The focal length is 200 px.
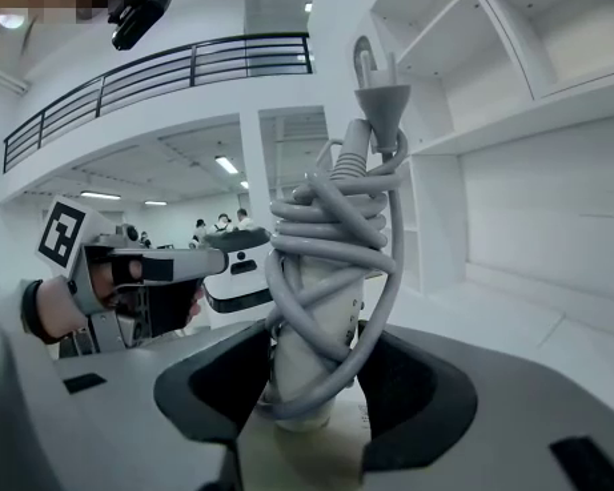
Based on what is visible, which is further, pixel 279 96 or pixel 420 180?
pixel 279 96

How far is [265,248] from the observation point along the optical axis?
1273 millimetres

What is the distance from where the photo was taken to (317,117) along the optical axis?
238.9cm

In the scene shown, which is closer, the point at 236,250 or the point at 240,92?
the point at 236,250

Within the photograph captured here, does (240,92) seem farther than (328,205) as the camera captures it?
Yes

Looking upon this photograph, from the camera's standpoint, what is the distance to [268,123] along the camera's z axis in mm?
2343

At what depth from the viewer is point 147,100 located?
1.640 metres

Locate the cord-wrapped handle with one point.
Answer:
[322,274]

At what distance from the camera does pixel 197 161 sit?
3.096 m

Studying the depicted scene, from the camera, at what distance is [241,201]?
4.415 meters

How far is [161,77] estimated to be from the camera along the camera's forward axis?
173.4 centimetres

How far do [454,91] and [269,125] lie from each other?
2458 mm

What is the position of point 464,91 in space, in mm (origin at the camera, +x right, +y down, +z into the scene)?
(538, -524, 460)

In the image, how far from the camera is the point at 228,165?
338.3cm

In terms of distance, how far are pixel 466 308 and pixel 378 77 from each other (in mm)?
675

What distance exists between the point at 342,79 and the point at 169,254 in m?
1.834

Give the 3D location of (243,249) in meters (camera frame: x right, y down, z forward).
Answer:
(-0.393, 0.027, 1.213)

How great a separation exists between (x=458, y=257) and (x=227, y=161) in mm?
3606
